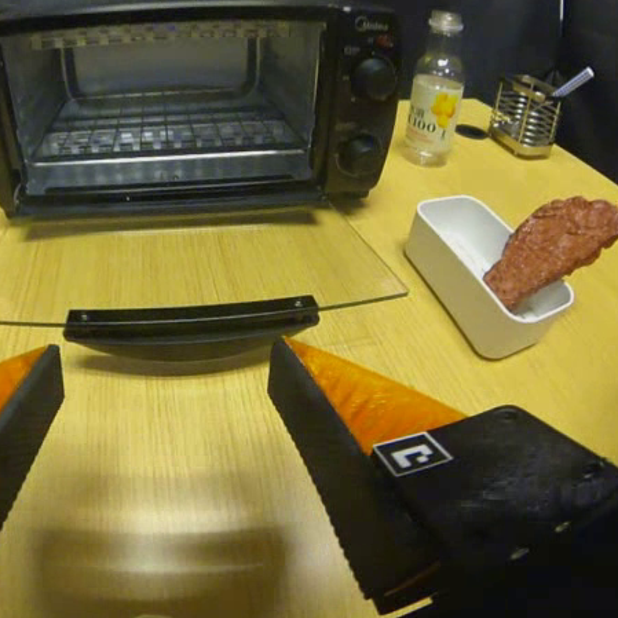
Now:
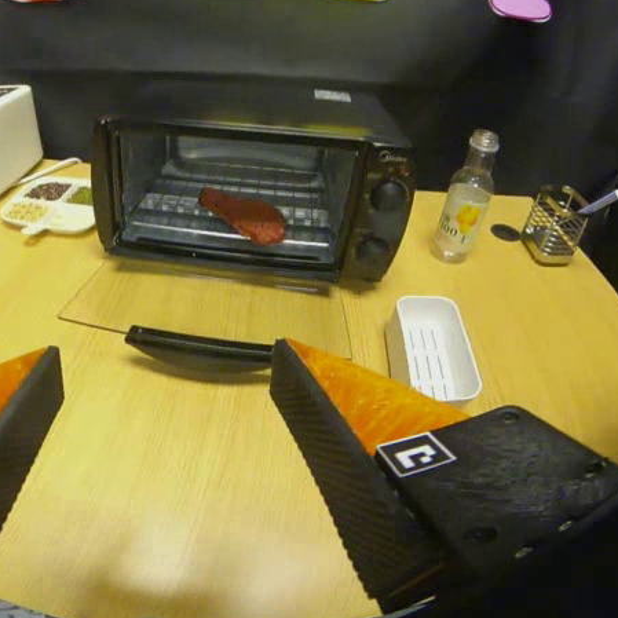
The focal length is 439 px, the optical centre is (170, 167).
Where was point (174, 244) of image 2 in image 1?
[97, 188]
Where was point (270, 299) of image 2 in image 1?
[244, 240]
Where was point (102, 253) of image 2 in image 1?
[3, 221]
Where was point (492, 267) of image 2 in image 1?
[474, 168]
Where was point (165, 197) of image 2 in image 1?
[73, 135]
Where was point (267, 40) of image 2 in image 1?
out of view
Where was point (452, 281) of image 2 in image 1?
[444, 185]
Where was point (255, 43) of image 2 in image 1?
out of view
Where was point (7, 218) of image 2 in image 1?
out of view
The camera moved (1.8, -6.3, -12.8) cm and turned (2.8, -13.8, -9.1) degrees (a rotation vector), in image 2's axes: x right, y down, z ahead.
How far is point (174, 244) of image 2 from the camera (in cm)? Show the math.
Match in image 1: (97, 188)
Lens distortion: too large to triangulate
Estimated depth ≈ 48.1 cm
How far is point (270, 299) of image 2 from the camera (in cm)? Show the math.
Match in image 1: (244, 240)
Lens distortion: too large to triangulate
Estimated depth ≈ 42.9 cm
